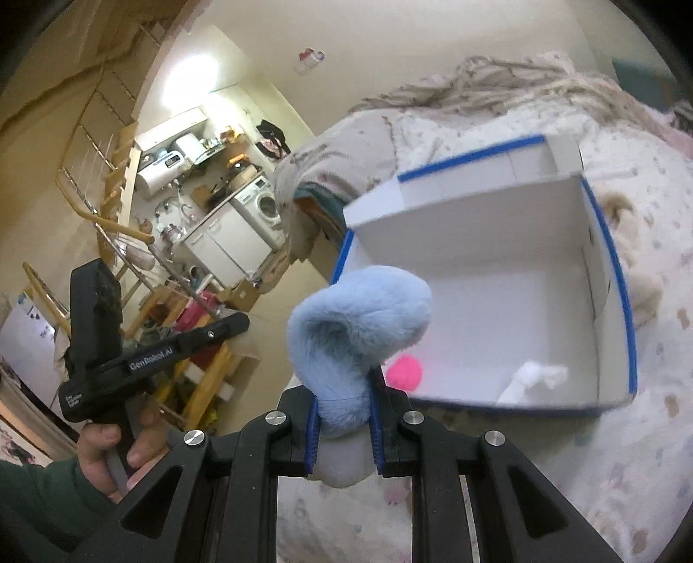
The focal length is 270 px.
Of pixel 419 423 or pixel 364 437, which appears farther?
pixel 364 437

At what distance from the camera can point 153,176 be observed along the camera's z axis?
205.6 cm

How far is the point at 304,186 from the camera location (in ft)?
2.10

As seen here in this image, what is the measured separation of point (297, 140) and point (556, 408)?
3.98 meters

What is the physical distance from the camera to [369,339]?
0.09 meters

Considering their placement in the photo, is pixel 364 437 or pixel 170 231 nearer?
pixel 364 437

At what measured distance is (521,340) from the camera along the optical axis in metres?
0.26

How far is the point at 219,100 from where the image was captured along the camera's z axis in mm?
2430

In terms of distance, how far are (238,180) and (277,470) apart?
3303 mm

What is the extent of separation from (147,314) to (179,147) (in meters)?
2.04

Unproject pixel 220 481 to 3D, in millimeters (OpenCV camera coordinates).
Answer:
(-38, 56, 62)

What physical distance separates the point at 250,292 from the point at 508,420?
2.29 metres

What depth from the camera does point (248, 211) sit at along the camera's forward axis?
2.71 meters

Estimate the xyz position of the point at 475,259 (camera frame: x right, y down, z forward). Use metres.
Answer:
(0.192, -0.061, 0.355)

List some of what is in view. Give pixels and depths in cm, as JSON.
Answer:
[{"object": "pink soft ball", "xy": [405, 371], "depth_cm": 31.9}, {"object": "white soft toy", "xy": [535, 379], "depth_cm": 21.1}, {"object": "fluffy light-blue plush", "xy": [360, 321], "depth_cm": 8.8}]

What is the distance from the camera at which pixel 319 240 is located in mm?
1060

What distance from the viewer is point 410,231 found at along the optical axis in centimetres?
35.7

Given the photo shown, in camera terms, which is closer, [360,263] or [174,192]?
[360,263]
